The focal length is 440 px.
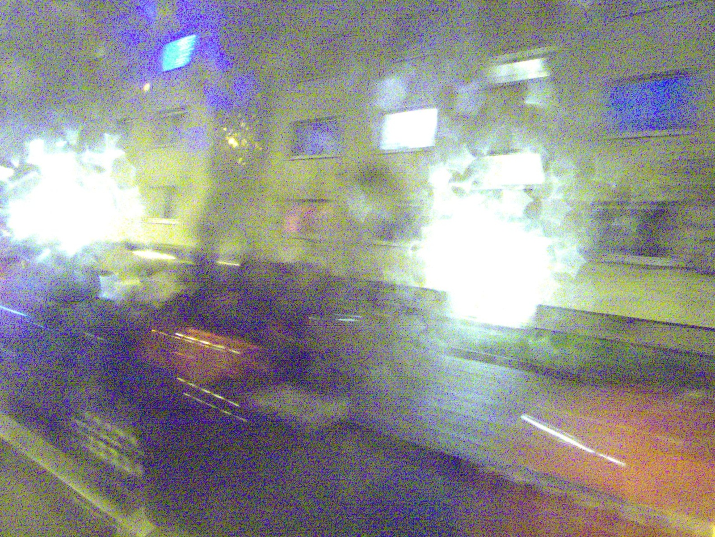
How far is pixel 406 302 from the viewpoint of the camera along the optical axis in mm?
12605

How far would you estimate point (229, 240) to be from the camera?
1632 cm

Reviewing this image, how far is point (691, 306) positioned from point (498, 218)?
4410 millimetres

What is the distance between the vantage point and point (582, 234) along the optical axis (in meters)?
10.3

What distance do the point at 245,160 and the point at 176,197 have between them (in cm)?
297

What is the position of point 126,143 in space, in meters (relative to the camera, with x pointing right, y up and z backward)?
(-10.06, 5.22, -20.03)

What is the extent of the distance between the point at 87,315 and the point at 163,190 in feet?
52.5

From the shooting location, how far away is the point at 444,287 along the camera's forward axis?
12.4 metres

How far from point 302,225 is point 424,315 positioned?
4.45 meters

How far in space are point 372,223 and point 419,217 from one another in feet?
5.67

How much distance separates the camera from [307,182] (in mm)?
16004

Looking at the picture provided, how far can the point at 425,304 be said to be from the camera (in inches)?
507

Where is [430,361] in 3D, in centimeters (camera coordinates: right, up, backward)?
(114, -138, -674)

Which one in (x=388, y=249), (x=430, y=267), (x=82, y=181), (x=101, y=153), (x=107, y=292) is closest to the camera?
(x=107, y=292)

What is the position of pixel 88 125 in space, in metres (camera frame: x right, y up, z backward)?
(-12.90, 6.62, -22.24)

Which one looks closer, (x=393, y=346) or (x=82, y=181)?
(x=393, y=346)

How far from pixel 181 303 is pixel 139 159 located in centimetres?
1792

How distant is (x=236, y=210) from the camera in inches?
645

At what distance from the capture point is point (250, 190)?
16897 millimetres

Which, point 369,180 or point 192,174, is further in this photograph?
point 192,174

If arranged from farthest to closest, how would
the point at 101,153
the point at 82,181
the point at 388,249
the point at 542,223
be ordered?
the point at 82,181 → the point at 101,153 → the point at 388,249 → the point at 542,223

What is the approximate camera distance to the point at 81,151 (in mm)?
22130

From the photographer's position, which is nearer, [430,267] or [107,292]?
[107,292]
